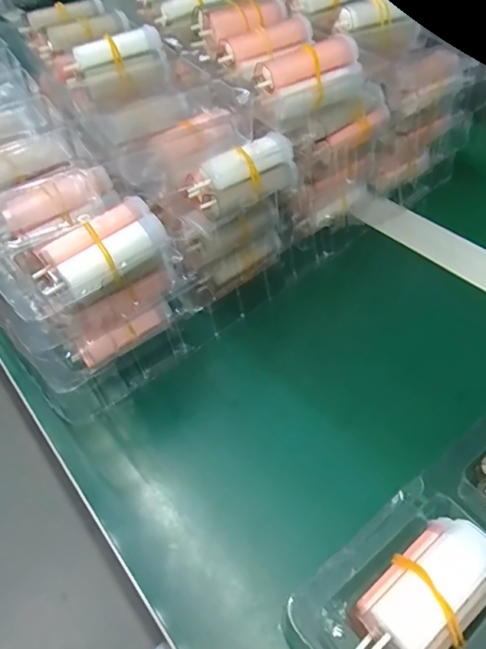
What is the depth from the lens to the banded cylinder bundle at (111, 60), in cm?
33.8
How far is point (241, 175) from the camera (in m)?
0.289
